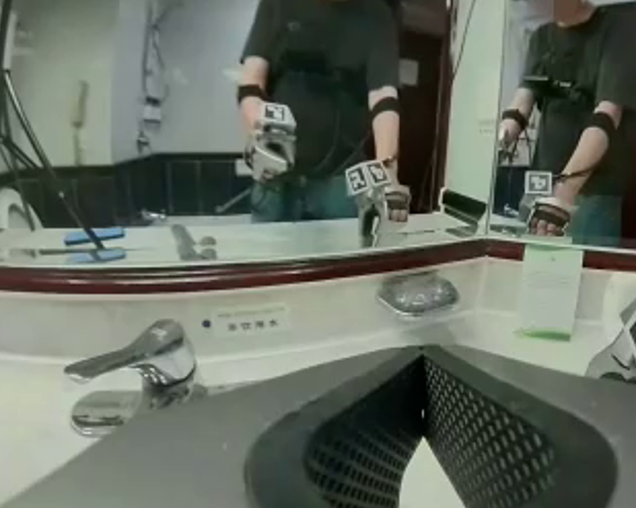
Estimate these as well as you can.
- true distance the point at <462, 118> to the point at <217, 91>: 198.5 centimetres
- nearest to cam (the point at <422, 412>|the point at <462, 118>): the point at <422, 412>
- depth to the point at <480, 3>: 65.4 centimetres
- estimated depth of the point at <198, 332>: 42.0 centimetres
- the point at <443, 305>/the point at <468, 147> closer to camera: the point at <443, 305>
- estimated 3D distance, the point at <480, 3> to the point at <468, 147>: 47.7 centimetres
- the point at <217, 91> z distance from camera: 219.7 centimetres
